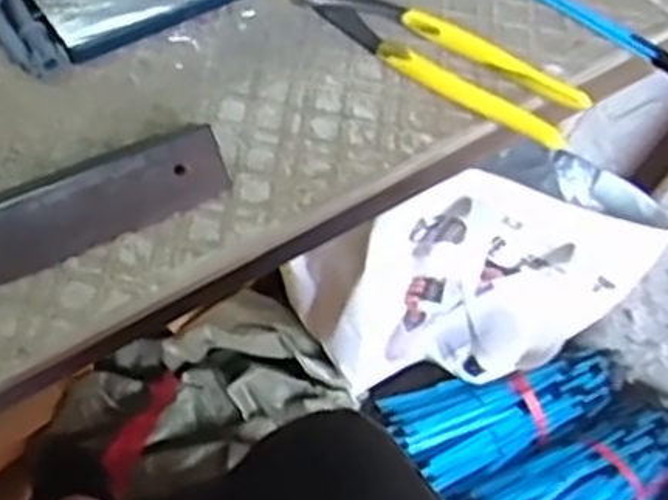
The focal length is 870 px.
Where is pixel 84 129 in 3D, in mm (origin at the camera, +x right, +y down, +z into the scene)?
(-131, -63, 441)

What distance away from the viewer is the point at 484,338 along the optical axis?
0.964 m

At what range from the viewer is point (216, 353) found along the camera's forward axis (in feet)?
3.477

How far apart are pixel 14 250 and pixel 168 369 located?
69.1 cm

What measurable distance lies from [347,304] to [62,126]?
533mm

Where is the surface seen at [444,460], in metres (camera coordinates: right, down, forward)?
(0.102, 0.216, 1.002)

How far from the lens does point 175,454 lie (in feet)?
3.369

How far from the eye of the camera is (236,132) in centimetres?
46.4

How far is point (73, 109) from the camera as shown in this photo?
44.6cm

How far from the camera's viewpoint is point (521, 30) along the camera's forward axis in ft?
1.801

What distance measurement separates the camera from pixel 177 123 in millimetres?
457

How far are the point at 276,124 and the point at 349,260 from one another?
1.471 ft

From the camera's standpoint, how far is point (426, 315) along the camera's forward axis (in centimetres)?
93.8

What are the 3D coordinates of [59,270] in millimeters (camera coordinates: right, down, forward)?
(-129, 11, 397)

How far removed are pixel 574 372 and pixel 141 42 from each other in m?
0.743

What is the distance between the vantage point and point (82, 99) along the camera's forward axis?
1.477ft
